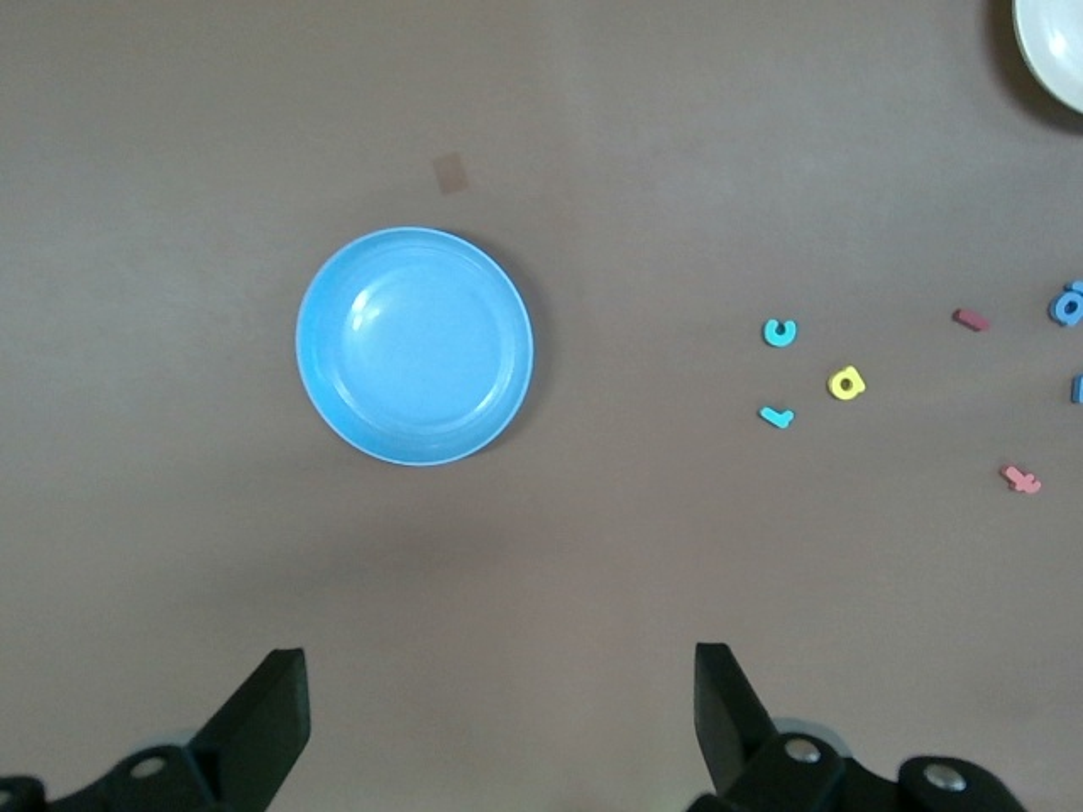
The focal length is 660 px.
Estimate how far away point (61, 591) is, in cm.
62.7
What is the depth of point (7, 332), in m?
0.58
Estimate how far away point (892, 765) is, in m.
0.62
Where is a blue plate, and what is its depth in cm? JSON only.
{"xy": [415, 345], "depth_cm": 56.1}
